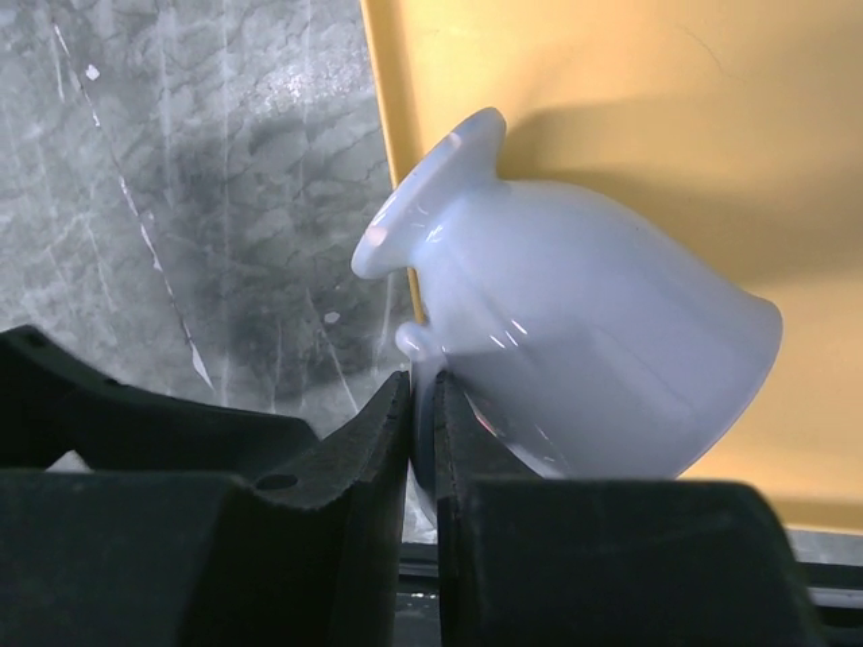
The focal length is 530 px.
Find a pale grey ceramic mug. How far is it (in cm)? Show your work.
Position in the image: (607, 353)
Endpoints: (365, 232), (692, 462)
Span in the image = √((692 - 365)² + (462 - 232)²) = 400 px
True span ≈ 10.2 cm
Distance = focal length × true span / span in the image = 530 × 10.2 / 400 = 13.5 cm
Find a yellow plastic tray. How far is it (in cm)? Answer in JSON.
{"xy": [711, 113], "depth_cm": 16.3}
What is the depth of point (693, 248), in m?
0.181
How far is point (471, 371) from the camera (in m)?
0.135
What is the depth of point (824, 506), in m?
0.203
